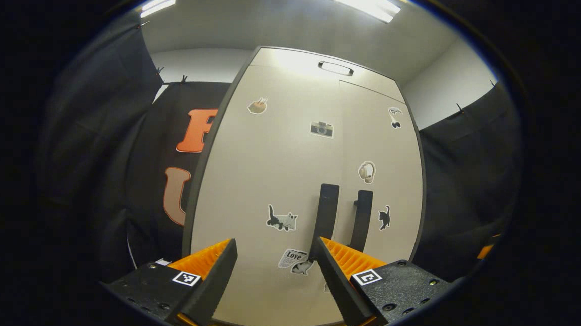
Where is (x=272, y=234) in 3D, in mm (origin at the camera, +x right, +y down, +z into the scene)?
(-30, 143, 256)

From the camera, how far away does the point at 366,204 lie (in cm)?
26.0

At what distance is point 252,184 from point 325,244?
18.7 centimetres

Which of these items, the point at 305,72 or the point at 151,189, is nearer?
the point at 305,72

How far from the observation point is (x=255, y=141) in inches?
12.12

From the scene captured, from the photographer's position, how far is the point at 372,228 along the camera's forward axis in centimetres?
28.4

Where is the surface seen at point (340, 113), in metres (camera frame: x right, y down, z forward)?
(0.124, -0.136, 0.364)

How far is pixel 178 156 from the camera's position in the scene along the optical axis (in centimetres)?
70.4

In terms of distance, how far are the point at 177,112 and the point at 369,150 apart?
39.41 inches

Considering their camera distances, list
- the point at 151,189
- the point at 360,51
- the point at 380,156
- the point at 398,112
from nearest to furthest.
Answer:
1. the point at 380,156
2. the point at 398,112
3. the point at 151,189
4. the point at 360,51

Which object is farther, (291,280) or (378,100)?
(378,100)

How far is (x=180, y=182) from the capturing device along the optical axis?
2.233 ft

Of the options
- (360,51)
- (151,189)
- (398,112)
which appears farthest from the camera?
(360,51)

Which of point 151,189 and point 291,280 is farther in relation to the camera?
point 151,189

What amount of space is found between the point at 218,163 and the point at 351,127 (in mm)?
306

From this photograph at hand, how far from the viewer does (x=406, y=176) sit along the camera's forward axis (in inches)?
13.14

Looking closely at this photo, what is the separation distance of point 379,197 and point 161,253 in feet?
3.72

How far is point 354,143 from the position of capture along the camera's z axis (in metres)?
0.34

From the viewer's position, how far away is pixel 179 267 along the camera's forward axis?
0.07 meters

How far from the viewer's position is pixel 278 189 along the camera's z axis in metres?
0.28

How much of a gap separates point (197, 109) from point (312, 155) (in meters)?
0.82

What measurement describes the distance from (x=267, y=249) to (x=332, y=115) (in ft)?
1.15

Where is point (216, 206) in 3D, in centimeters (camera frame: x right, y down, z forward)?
(-13.2, 8.9, 25.7)
